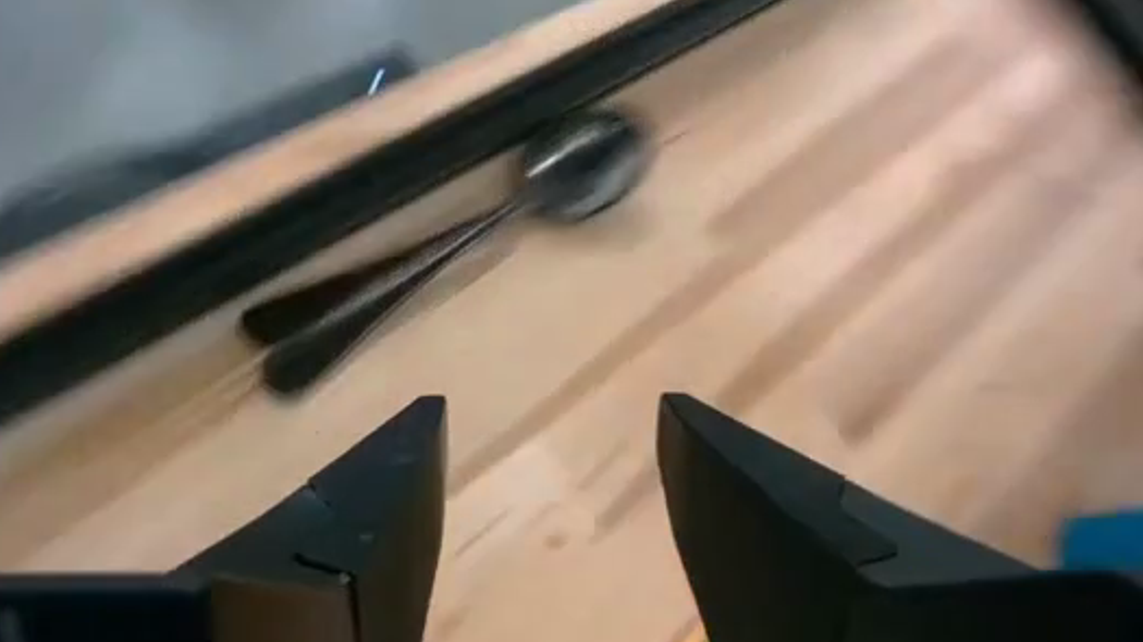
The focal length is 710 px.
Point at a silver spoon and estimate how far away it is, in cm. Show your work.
Pixel: (584, 166)
Edges: (269, 353), (640, 130)
Size in pixels = sqrt((640 - 269)^2 + (353 - 130)^2) = 433 px
Real size ≈ 16.4 cm
Depth = focal length * real size / size in pixels = 710 * 16.4 / 433 = 26.9 cm
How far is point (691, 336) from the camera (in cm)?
28.1
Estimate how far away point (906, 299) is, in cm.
32.1
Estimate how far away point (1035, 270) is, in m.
0.35
